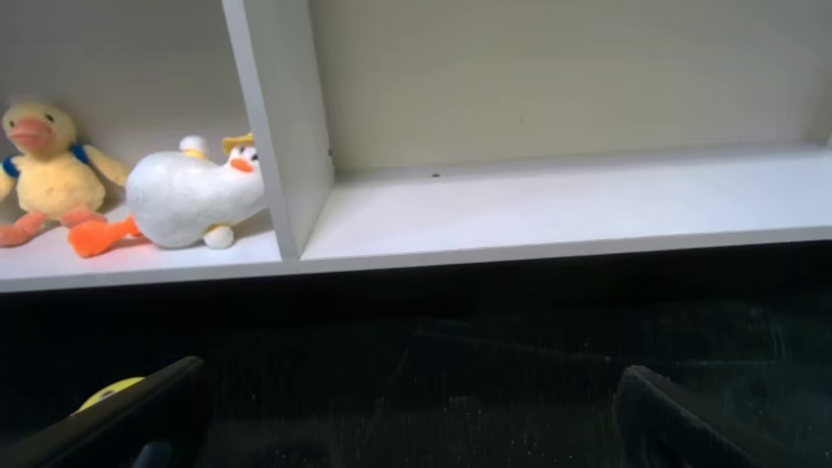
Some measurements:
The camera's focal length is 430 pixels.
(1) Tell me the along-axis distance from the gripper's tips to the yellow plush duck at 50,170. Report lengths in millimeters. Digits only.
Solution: 283
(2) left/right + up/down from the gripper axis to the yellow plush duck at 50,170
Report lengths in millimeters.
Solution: left 332, down 53
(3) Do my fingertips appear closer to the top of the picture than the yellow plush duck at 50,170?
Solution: no
